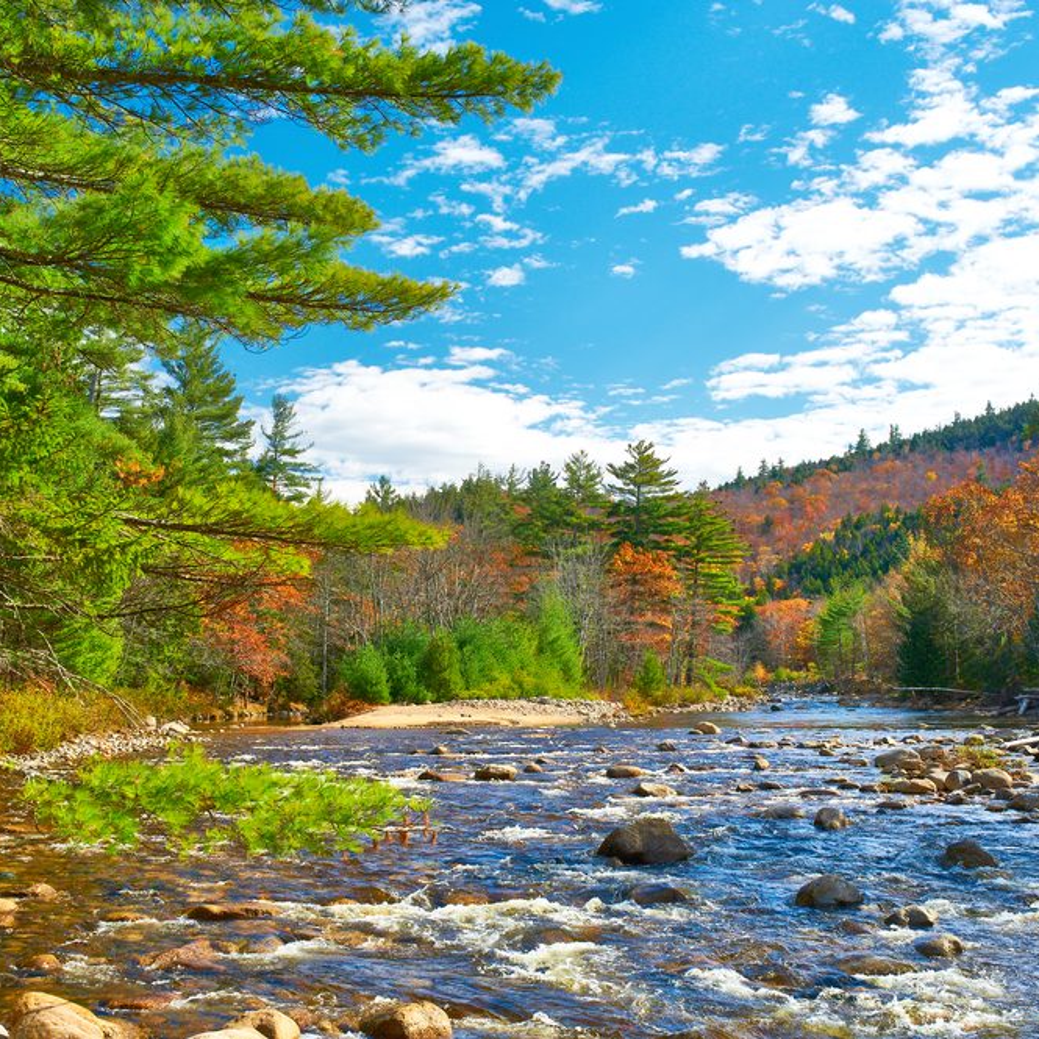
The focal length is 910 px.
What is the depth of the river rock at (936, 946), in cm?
702.0
